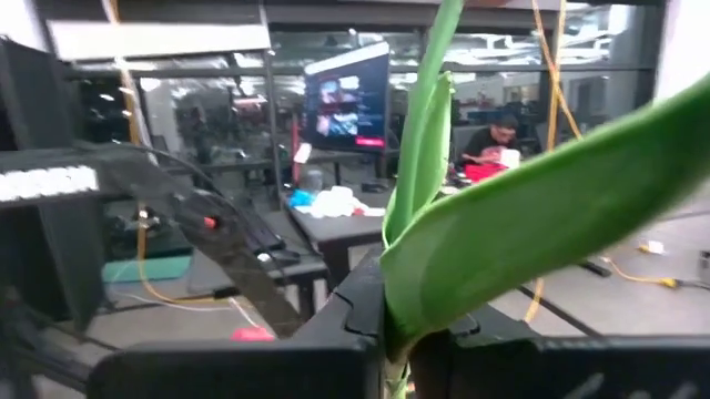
Assess if pixel column 64, row 207 is at a larger distance from the camera than the broad leaf located at column 521, row 232. Answer in JSON.
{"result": true}
Going by depth from the camera, is pixel column 272, row 248 the nearer one relative to pixel column 527, row 140? Answer in JSON.
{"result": true}
Judging from the image, how far is the broad leaf located at column 521, row 232 from pixel column 527, row 140? Give it in feet. Answer in JSON.
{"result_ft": 12.8}
Is pixel column 475, row 316 in front of pixel column 267, row 290, as seen from the camera? Answer in JSON.
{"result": true}
camera to pixel column 61, row 70 distance pls
Give it in feet. Answer in JSON.
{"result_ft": 8.1}
